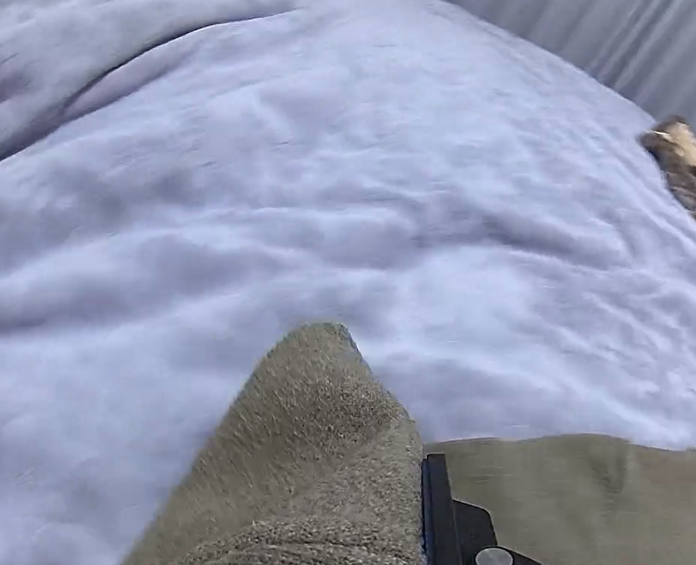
> What's the straight distance from the spot at column 391, row 376 over to the spot at column 517, row 34? (Unit: centimeters)
155.0 centimetres
> What's the straight distance from the spot at column 440, row 512 over to the spot at column 28, row 296? (Unit: centimeters)
24.2 centimetres
> What's the straight distance from the spot at column 345, row 549 over to the spot at column 448, row 61? (Unit: centimeters)
80.3 centimetres
> How far away does the spot at column 517, row 34 sit from the point where this was shot? (Unit: centimeters)
137.8 centimetres
> Let me know the depth of the spot at column 391, row 376. (Unit: centimeters)
25.7 centimetres
> What is the depth value of the spot at column 448, row 61? (Unit: centimeters)
72.8 centimetres
> What distance is the spot at column 492, row 507 from the camera at? (Unit: centimeters)
21.9 centimetres
> Tell me how far into the scene the spot at column 345, row 549 sits, measured from the camera. (Unit: centimeters)
7.2 centimetres
